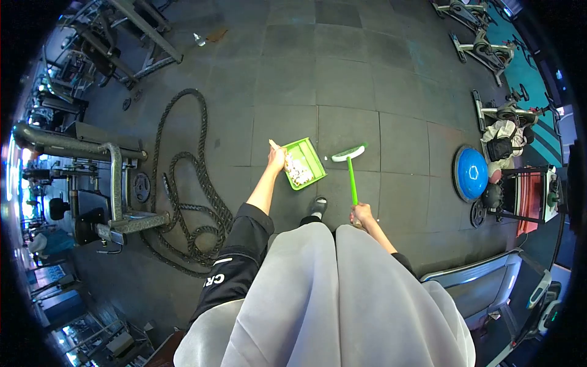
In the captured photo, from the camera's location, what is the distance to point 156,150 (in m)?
1.342

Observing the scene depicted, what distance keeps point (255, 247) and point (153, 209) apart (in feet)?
5.095

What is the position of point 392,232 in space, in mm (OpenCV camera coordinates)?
(784, 361, 1310)

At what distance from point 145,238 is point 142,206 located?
0.309 metres

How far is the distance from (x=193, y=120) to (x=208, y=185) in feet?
1.899

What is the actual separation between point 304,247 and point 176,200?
1.379 meters

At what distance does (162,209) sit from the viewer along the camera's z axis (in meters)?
1.310

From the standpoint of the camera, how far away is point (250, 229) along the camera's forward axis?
354mm

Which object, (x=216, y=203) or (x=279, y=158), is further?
(x=216, y=203)

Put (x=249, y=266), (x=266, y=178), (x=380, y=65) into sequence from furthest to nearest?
(x=380, y=65)
(x=266, y=178)
(x=249, y=266)

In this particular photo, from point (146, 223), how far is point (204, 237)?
497mm

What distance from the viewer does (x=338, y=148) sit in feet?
4.285

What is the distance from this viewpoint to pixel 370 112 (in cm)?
131.4

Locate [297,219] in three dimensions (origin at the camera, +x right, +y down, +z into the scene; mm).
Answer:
(24, 225, 1290)

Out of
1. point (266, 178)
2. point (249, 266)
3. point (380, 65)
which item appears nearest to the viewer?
point (249, 266)

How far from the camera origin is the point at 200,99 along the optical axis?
133.6 centimetres

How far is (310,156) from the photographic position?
1.336m

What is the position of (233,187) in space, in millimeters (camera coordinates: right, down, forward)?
(-451, 1, 1359)

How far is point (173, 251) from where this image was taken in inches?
52.86

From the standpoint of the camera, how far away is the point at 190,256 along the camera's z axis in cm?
132.6

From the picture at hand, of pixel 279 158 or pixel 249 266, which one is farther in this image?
pixel 279 158

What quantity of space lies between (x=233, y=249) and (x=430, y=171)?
1594 millimetres

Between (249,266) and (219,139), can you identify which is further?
(219,139)
